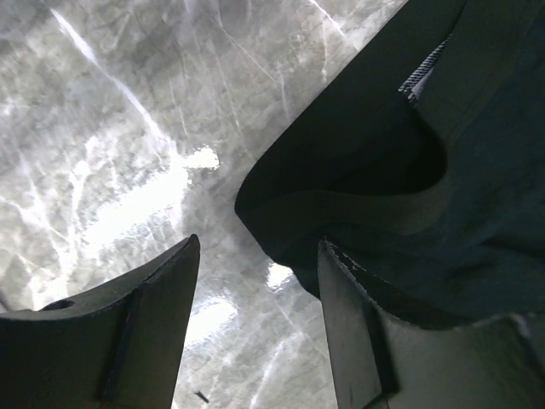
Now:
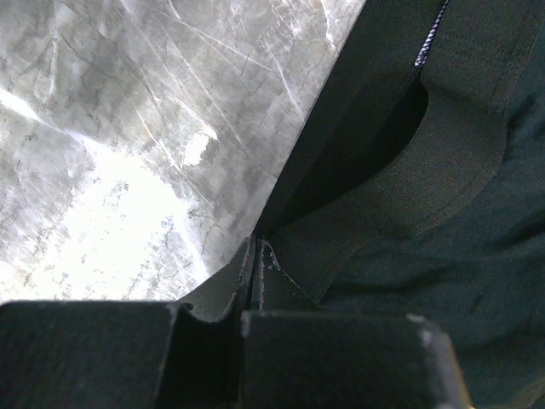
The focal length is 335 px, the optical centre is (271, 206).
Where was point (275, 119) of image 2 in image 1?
[268, 118]
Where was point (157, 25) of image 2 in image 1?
[204, 25]
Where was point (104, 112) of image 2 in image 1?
[145, 73]
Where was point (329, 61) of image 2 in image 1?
[319, 88]
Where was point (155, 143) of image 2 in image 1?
[175, 107]
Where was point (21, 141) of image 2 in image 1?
[77, 74]
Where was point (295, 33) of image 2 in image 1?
[300, 62]
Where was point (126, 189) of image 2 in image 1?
[141, 135]
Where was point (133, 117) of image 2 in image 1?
[165, 83]
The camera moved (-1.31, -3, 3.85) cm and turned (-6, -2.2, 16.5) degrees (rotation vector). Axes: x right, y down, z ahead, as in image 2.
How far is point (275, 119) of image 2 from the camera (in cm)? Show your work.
Same point in image 1: (268, 118)
Lens distortion: small
Without the rotation = (268, 118) rotated by (6, 2.2, -16.5) degrees = (250, 83)
Parallax in y = 83 - 119 = -36 px
Pixels from centre = 83 - 206 = -123 px
Depth = (focal length * move down - pixels from centre * move ahead) / parallax = (335 * (-3) - (-123) * 3.85) / (-36) = (-1005 - (-473.55)) / (-36) = -531.45 / (-36) = 14.8 cm
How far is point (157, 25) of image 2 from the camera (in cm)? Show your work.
Same point in image 1: (204, 25)
Lens distortion: small
Without the rotation = (204, 25) rotated by (6, 2.2, -16.5) degrees = (157, 6)
Parallax in y = 6 - 25 = -19 px
Pixels from centre = 6 - 206 = -200 px
Depth = (focal length * move down - pixels from centre * move ahead) / parallax = (335 * (-3) - (-200) * 3.85) / (-19) = (-1005 - (-770)) / (-19) = -235 / (-19) = 12.4 cm
